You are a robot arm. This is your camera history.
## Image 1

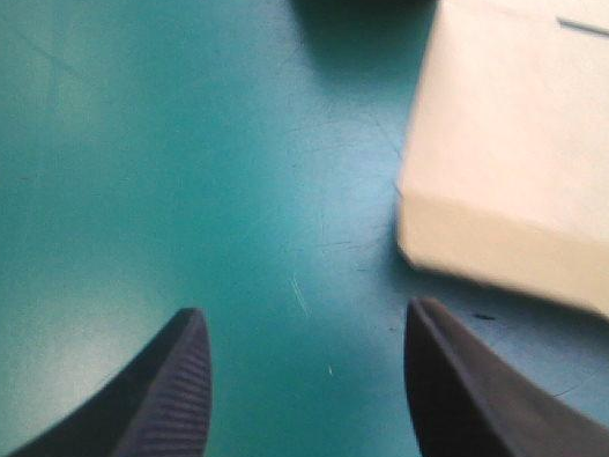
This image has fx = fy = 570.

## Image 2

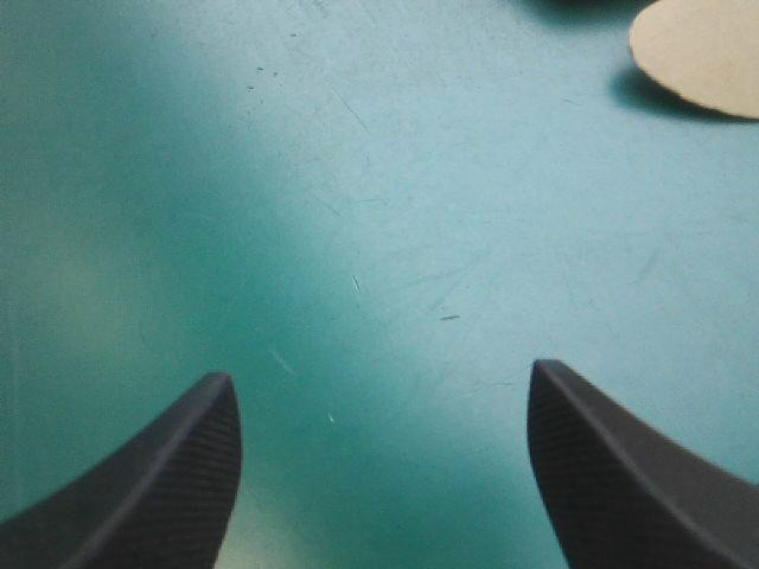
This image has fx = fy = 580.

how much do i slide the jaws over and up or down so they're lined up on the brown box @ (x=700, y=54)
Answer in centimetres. Right 17.1 cm, up 6.1 cm.
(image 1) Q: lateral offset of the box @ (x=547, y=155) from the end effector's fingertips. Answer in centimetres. Right 12.2 cm.
